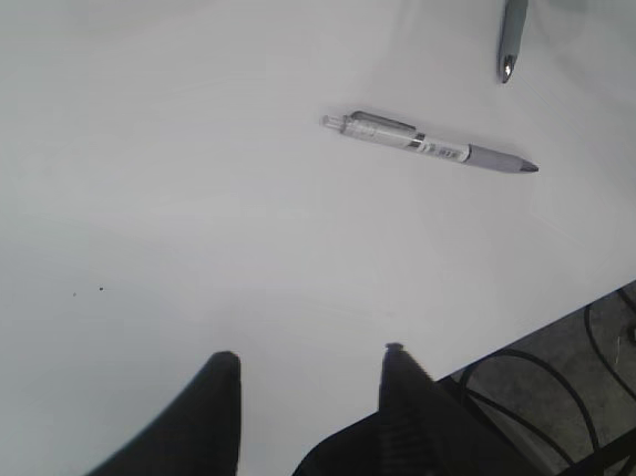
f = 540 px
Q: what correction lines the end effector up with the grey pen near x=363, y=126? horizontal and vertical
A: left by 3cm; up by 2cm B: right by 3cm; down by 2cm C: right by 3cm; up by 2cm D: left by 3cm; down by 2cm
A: C
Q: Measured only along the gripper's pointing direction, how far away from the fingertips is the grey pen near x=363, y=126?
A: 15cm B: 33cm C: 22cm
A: C
